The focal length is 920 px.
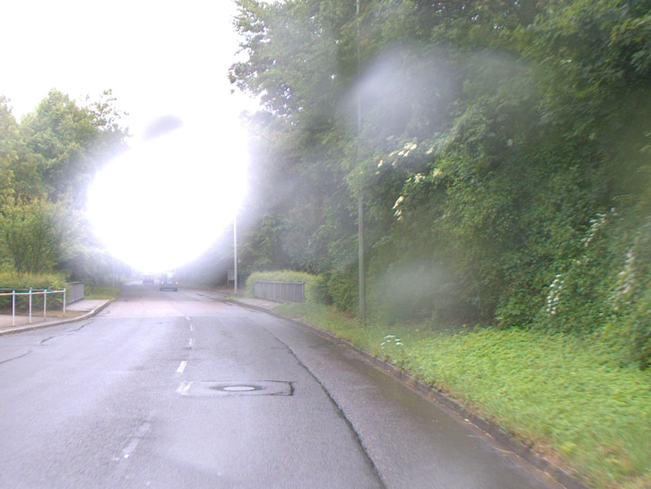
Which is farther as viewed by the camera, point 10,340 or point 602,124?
point 10,340

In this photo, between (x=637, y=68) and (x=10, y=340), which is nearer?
(x=637, y=68)

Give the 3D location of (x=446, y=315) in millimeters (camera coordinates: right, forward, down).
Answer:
(2958, 22580, 1650)

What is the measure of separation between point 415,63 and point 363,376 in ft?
23.9

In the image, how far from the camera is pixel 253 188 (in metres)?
33.8

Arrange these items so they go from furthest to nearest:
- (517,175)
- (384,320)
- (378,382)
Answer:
(384,320) > (517,175) > (378,382)

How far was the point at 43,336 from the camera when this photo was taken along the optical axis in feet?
80.7

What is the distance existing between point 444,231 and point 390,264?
5249 mm

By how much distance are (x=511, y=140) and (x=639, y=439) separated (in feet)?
37.0

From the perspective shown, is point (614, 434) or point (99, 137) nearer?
point (614, 434)

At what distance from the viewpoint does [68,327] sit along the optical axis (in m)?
29.0

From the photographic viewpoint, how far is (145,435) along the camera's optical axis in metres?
8.74

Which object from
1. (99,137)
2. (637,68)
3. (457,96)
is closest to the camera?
(637,68)

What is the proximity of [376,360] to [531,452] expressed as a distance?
29.2ft

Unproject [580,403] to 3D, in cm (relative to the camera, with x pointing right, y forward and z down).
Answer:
(243, 877, 144)

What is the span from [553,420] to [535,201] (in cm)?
889

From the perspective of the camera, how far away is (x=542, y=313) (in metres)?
15.8

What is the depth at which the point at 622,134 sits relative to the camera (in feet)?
50.8

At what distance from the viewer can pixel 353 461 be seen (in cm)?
782

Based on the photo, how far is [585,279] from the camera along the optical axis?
48.7ft

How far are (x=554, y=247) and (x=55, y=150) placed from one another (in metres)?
53.5

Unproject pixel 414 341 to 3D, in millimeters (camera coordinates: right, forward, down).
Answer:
(1636, 16959, 1704)

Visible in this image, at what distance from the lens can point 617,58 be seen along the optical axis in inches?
604
